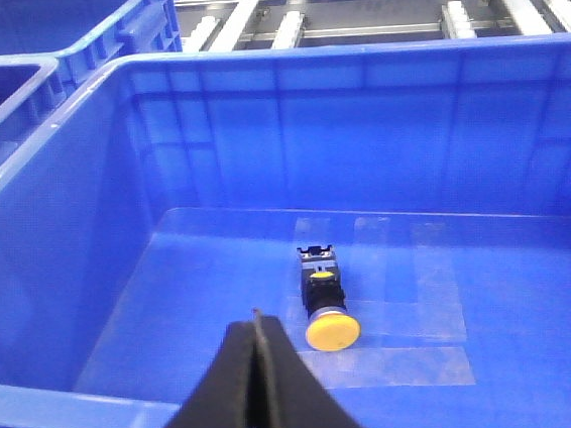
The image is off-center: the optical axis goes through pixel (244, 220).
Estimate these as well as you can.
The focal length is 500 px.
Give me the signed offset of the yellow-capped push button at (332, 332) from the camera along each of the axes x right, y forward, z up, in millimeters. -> (64, 367, -83)
